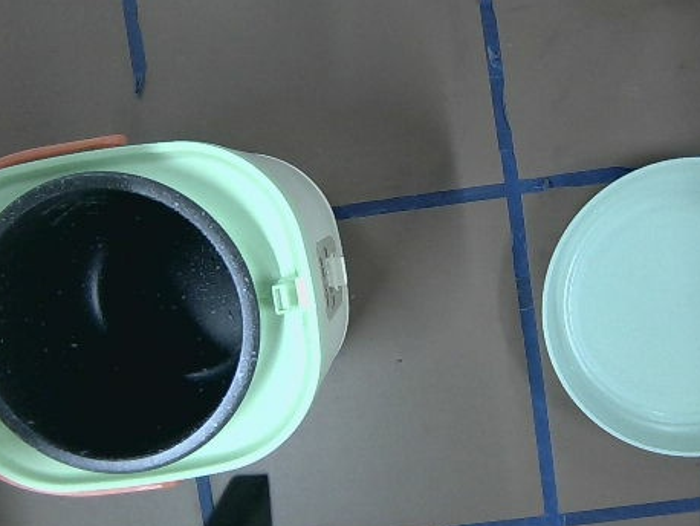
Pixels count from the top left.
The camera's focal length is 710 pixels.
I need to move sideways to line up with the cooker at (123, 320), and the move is 8.0 inches to the left.
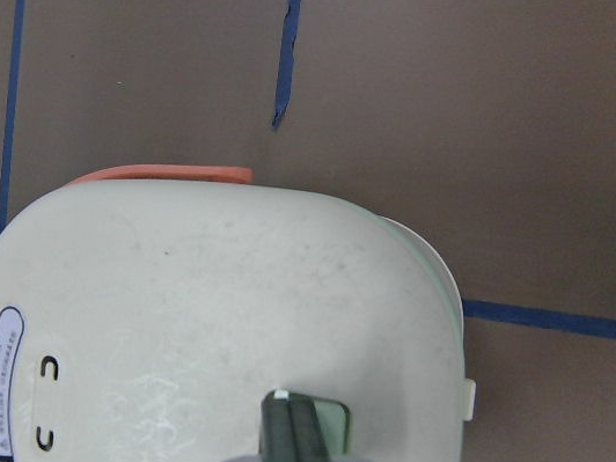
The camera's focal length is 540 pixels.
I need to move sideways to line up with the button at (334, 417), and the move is 0.5 inches to the right.
